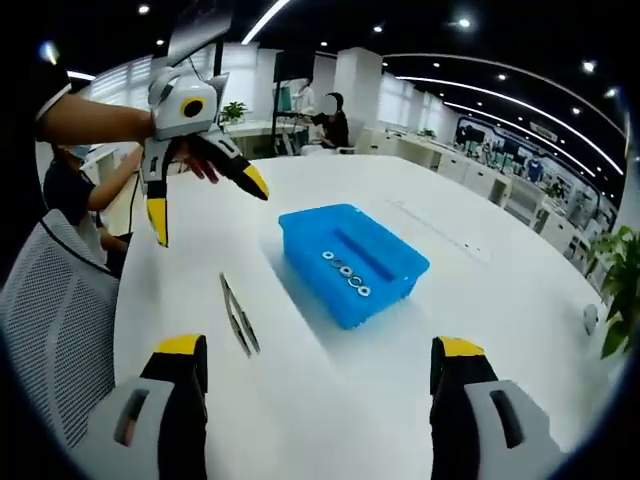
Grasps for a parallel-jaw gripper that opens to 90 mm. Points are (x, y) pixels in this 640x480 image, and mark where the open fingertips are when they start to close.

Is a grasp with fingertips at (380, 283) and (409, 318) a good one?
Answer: Yes

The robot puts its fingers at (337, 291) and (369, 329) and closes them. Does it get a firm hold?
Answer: No

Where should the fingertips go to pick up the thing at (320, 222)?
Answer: [[301, 300], [337, 277]]

